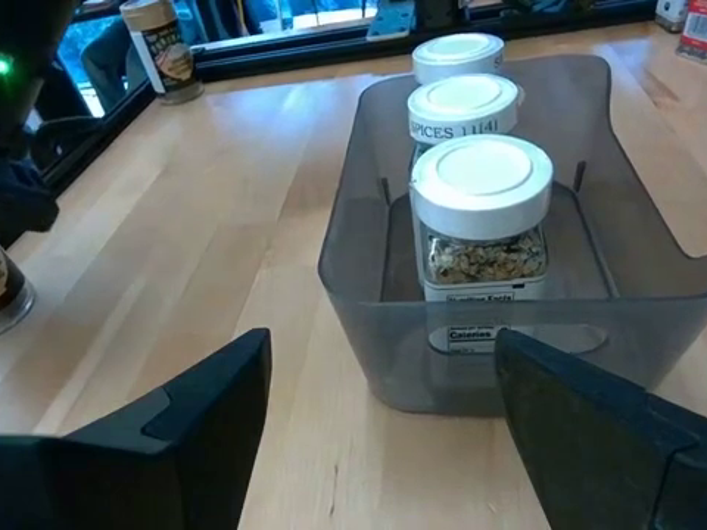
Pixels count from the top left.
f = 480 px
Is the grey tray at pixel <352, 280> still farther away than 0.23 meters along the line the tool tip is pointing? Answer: no
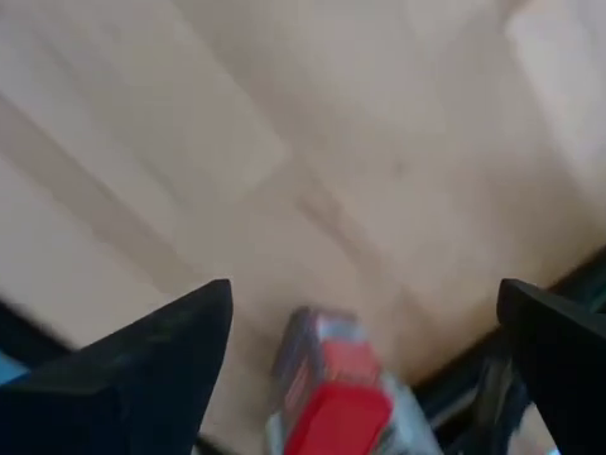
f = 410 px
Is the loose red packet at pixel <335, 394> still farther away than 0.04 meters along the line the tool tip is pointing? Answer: yes
